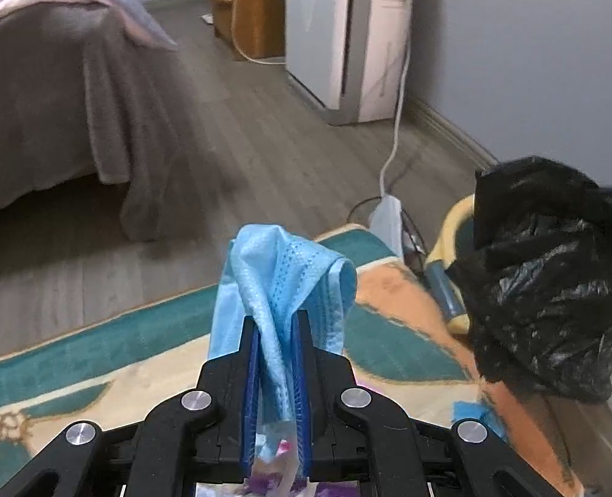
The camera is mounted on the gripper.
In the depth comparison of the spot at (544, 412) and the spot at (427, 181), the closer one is the spot at (544, 412).
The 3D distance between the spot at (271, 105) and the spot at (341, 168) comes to 38.9 centimetres.
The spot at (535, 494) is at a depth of 4.3 centimetres.
